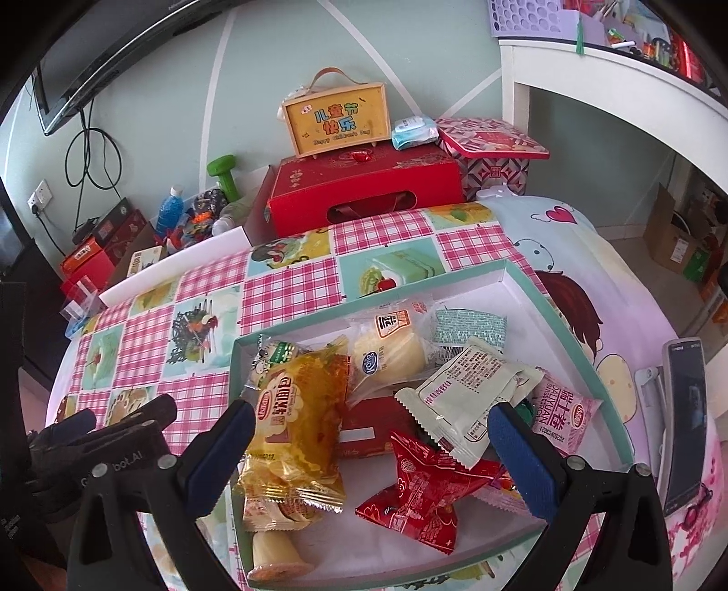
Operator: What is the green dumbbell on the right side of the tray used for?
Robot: The green dumbbell is behind the tray, not on its right.
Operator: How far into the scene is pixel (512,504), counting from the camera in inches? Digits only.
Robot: 5.2
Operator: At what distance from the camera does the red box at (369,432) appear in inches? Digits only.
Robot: 7.0
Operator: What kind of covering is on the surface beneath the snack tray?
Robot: The tray sits on a patterned tablecloth with pink checks and food pictures.
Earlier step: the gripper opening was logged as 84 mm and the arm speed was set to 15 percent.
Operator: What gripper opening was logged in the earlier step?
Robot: The gripper opening was logged as 84 mm.
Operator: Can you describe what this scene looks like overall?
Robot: A robot gripper reaches over a table towards a shallow container of wrapped snacks. Behind it are boxes and assorted small items against a pale green wall with white lines. Part of a wall-mounted screen shows at the upper left, and a white shelf or desk is at the upper right.
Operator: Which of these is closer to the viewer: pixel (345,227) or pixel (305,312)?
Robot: pixel (305,312)
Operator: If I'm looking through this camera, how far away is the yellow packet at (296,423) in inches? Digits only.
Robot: 5.3
